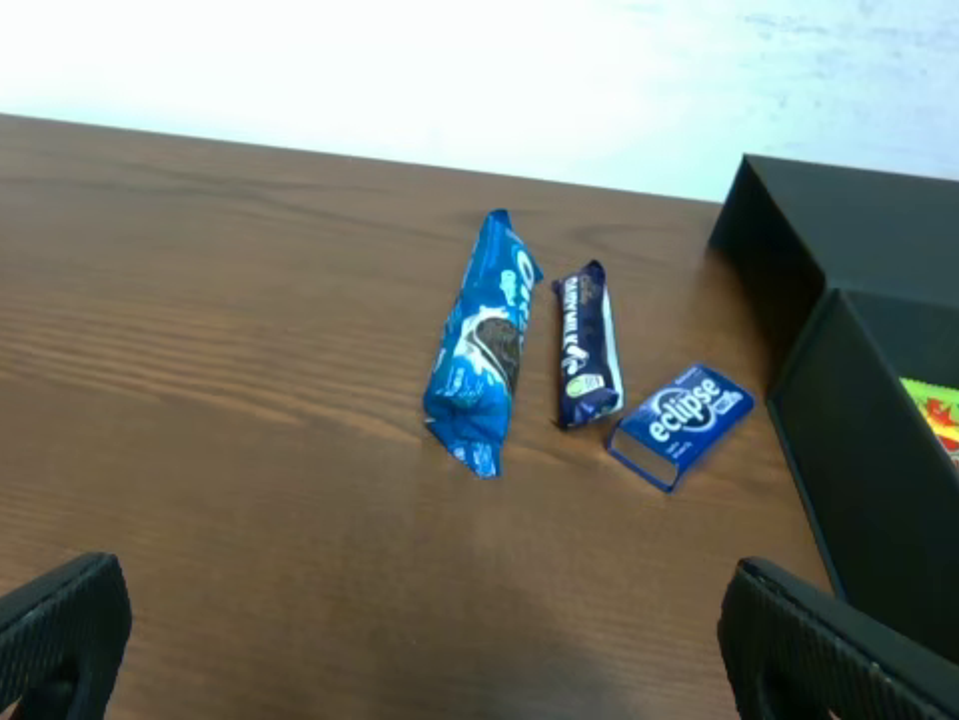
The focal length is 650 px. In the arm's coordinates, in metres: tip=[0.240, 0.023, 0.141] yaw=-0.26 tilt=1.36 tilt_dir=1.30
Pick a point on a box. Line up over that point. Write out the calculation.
Box: pixel (896, 461)
Spot straight below the gripper: below the image
Error right in the image ≈ 0.195 m
Error up in the image ≈ 0.121 m
Image right, in the arm's axes = (cos(yaw), sin(yaw)) = (cos(-0.26), sin(-0.26)) = (0.966, -0.257)
Image up, in the arm's axes = (-sin(yaw), cos(yaw)) = (0.257, 0.966)
Move = error right × image right + error up × image up = 0.195 × (0.966, -0.257) + 0.121 × (0.257, 0.966) = (0.219, 0.067) m
New position = tip + move = (0.240, 0.023) + (0.219, 0.067) = (0.459, 0.090) m
Length of the move = √(0.219² + 0.067²) = 0.229 m
Lined up to begin with (within 0.02 m)? 0.229 ≥ 0.02, so no
